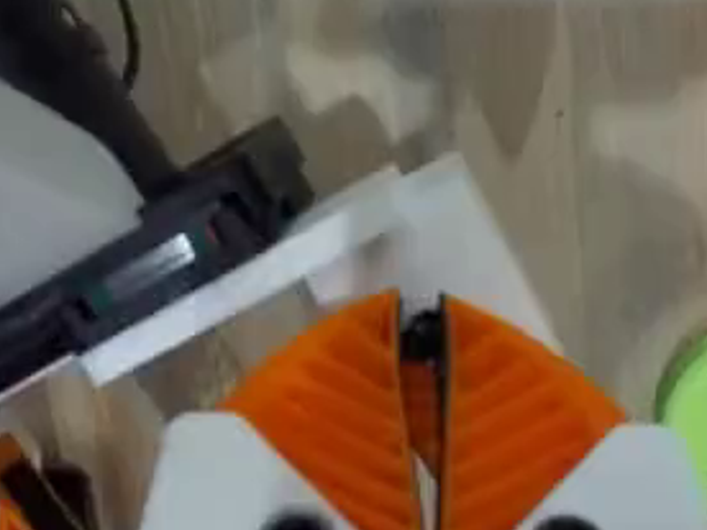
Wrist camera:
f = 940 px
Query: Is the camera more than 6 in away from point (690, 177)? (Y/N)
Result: Y.
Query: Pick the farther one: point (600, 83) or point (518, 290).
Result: Point (600, 83).
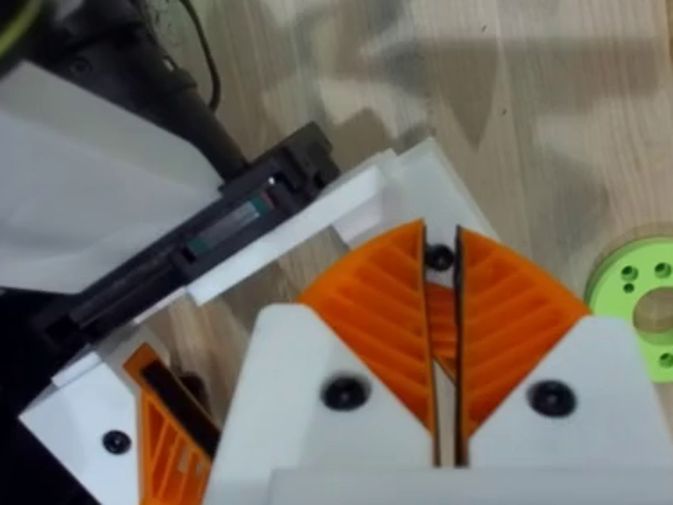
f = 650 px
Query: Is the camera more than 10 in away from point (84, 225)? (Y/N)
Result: N.
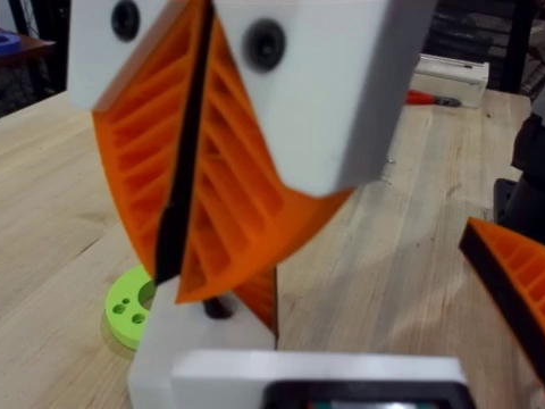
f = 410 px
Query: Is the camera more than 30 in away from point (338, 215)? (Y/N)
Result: N.
